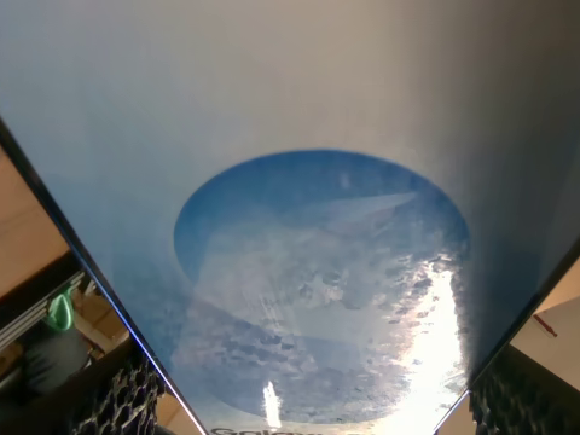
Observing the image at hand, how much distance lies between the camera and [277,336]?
0.08 m

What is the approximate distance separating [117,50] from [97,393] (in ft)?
0.19

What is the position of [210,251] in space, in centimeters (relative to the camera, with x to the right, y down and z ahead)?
(-1.3, 0.6, 6.5)

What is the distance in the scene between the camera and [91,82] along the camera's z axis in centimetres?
4.9

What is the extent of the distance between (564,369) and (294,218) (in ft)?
14.00

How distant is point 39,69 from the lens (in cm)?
4.8

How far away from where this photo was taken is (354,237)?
0.06 m

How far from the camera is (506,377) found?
7.4 centimetres

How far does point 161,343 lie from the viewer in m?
0.08

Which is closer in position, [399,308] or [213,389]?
[399,308]

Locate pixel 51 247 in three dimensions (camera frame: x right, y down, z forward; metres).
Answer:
(-0.200, 0.025, 0.344)

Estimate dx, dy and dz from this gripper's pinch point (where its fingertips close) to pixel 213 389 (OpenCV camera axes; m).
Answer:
(-0.025, 0.008, 0.001)

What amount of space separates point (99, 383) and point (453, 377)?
71 mm

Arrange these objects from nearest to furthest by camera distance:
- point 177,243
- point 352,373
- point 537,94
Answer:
point 537,94, point 177,243, point 352,373

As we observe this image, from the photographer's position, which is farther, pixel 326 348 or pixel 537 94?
pixel 326 348

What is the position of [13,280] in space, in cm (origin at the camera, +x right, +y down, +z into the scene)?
(-22.3, 5.1, 33.3)

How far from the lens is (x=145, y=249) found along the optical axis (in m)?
0.07

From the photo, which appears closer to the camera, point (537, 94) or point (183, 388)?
point (537, 94)

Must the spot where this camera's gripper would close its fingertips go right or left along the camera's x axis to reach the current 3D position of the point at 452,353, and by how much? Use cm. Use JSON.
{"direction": "right", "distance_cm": 2.6}

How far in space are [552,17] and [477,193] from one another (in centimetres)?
2.2

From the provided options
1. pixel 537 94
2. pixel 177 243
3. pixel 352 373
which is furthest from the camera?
pixel 352 373

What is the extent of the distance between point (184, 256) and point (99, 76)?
30 mm

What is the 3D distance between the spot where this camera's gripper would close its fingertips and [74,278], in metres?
0.37

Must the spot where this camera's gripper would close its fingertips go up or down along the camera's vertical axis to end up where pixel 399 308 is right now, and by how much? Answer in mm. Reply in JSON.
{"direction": "up", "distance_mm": 17}

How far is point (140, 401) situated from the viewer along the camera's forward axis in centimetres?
8.8

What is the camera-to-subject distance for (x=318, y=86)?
1.85 inches

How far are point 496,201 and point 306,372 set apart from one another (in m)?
0.06
